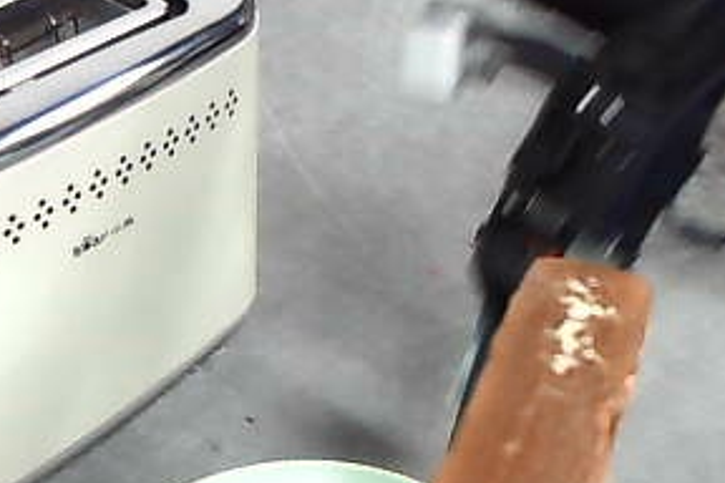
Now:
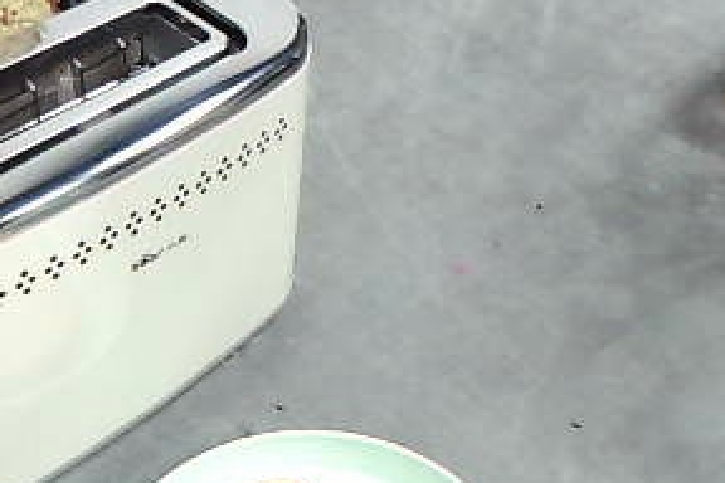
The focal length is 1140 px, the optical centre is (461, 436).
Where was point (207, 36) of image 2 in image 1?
[144, 3]
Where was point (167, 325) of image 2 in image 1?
[118, 325]
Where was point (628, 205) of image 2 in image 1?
hidden
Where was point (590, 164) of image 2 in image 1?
hidden
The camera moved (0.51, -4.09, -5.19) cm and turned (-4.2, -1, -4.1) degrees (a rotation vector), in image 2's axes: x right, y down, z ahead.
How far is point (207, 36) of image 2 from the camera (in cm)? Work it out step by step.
In image 1: (144, 3)
Lens distortion: small
Corrected for the turn = (144, 3) rotated by (4.2, 1, 4.1) degrees = (191, -115)
Parallax in y = -115 - 36 = -151 px
Pixels from centre = -115 - 436 = -551 px
Depth = (focal length · move down - pixels from centre · move ahead) / parallax = (1140 · (-4.09) - (-551) · (-5.19)) / (-151) = (-4662.6 - 2859.69) / (-151) = -7522.29 / (-151) = 49.8 cm
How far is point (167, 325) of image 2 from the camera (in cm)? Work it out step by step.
In image 1: (118, 325)
Lens distortion: small
Corrected for the turn = (118, 325) rotated by (4.2, 1, 4.1) degrees = (148, 217)
Parallax in y = 217 - 325 = -108 px
Pixels from centre = 217 - 436 = -219 px
Depth = (focal length · move down - pixels from centre · move ahead) / parallax = (1140 · (-4.09) - (-219) · (-5.19)) / (-108) = (-4662.6 - 1136.61) / (-108) = -5799.21 / (-108) = 53.7 cm
